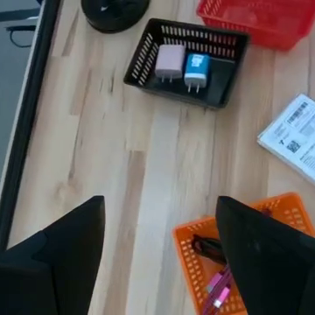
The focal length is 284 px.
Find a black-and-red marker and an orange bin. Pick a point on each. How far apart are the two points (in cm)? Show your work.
Black-and-red marker: pixel (206, 248), depth ≈ 36.8 cm
Orange bin: pixel (284, 210), depth ≈ 35.4 cm
Offset in the image plane ≈ 10.7 cm
Depth offset = 36.8 - 35.4 = 1.4 cm
Straight-line distance = √(offset in the image plane² + depth offset²) = √(10.7² + 1.4²) = 10.8 cm
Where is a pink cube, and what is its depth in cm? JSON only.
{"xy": [167, 60], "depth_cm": 43.8}
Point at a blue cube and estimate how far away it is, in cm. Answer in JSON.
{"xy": [195, 71], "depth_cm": 41.6}
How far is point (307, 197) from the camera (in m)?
0.369
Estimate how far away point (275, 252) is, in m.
0.069
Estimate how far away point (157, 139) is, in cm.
44.8
